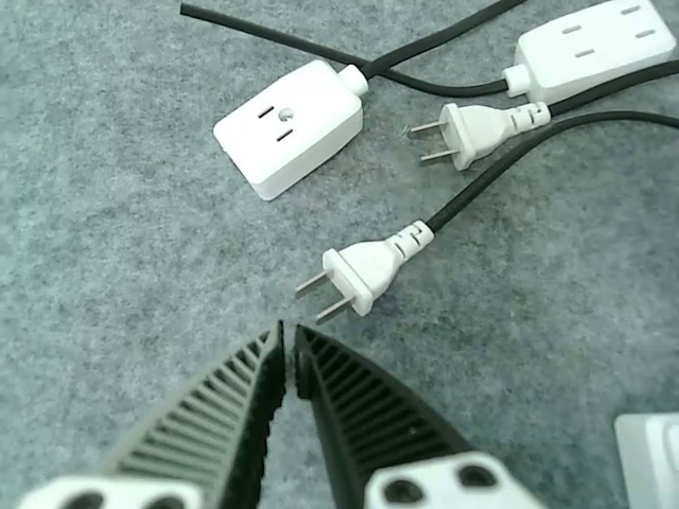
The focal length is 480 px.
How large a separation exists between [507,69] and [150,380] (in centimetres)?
15.4

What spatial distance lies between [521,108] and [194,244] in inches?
4.56

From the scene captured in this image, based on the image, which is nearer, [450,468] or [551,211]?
[450,468]

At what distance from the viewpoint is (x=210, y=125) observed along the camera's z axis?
16.6 centimetres

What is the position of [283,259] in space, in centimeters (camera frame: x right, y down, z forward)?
(-1.5, 0.3, 15.4)

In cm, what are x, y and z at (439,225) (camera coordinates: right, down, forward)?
(3.5, -0.8, 15.5)

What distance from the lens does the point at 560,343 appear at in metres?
0.149

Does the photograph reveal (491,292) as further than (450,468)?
Yes

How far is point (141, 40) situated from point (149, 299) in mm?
95

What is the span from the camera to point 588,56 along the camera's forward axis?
15.7 centimetres

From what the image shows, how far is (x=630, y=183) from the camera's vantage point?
0.161 metres

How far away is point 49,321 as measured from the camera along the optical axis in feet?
0.491

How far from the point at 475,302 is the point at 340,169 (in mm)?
62

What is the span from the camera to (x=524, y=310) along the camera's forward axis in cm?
15.1

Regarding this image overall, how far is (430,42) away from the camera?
17.4cm

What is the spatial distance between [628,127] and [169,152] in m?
0.157

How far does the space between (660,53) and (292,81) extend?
11.8 cm

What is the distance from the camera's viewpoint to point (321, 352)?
110 millimetres

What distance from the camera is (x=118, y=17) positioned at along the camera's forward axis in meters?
0.179

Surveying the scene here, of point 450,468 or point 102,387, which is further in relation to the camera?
point 102,387

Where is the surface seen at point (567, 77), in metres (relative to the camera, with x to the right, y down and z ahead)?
(0.077, -0.055, 0.157)
